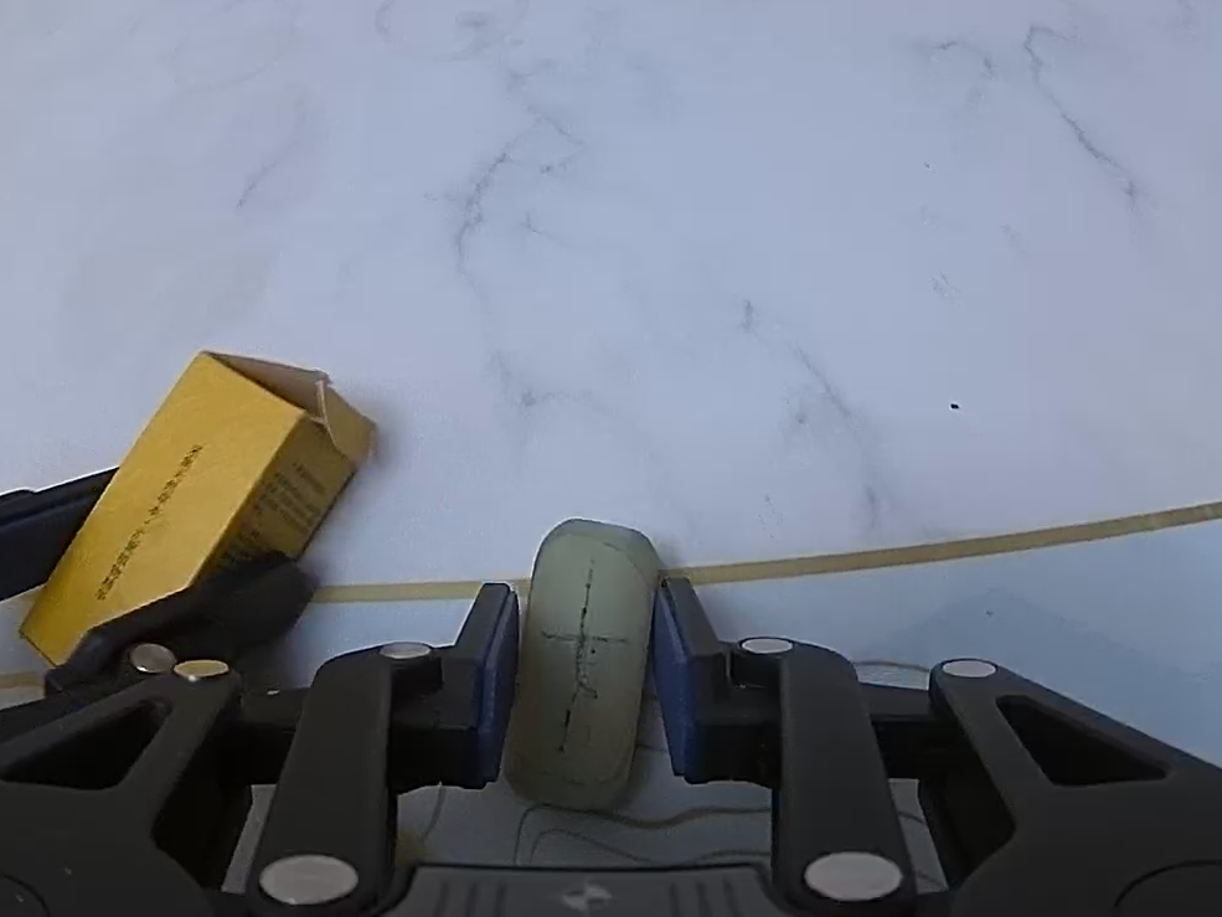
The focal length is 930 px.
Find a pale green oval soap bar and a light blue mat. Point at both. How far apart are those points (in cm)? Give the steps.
Pale green oval soap bar: at (587, 662), depth ≈ 13.3 cm
Light blue mat: at (1211, 649), depth ≈ 15.2 cm
Difference in the image plane ≈ 12.8 cm
Depth difference = 15.2 - 13.3 = 1.9 cm
Straight-line distance = √(difference in the image plane² + depth difference²) = √(12.8² + 1.9²) = 12.9 cm
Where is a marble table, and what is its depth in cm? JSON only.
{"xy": [717, 116], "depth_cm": 22.4}
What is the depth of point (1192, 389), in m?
0.177
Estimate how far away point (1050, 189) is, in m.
0.204
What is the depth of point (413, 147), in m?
0.231
